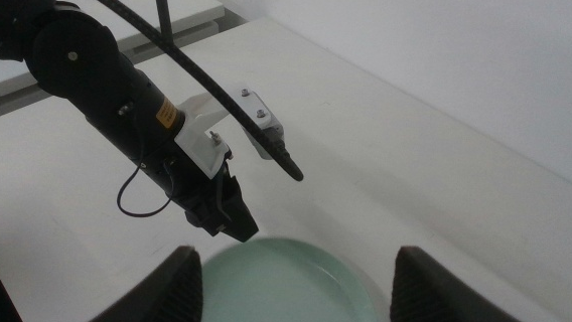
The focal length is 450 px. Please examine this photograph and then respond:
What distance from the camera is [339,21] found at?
77.9 centimetres

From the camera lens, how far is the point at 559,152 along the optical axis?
1.978 ft

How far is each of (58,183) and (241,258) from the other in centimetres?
26.6

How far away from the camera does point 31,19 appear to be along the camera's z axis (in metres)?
0.276

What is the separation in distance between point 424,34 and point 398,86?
0.331 feet

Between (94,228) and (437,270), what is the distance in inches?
19.52

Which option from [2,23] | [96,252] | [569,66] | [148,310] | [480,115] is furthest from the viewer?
[480,115]

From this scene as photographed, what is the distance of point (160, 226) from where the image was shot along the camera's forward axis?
528 millimetres

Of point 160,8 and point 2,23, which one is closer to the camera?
point 2,23

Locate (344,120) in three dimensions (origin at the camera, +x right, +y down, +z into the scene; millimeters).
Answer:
(86, -60, 670)

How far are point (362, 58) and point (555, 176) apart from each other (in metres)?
0.344

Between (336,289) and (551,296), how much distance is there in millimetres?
223

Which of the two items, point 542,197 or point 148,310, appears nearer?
point 148,310

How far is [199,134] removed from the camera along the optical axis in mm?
369

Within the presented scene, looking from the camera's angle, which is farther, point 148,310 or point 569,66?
point 569,66

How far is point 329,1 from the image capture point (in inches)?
30.56

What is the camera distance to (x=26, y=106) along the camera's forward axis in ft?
2.471

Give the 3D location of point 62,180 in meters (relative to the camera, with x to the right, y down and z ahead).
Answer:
(-0.284, 0.025, 0.577)

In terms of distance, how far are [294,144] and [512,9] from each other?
0.317m

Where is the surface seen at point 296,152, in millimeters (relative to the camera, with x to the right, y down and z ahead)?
(14, -12, 612)

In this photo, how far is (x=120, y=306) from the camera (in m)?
0.083

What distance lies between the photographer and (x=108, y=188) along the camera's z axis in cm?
56.9

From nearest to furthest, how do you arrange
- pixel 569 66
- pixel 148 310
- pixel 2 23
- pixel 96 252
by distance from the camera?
pixel 148 310, pixel 2 23, pixel 96 252, pixel 569 66
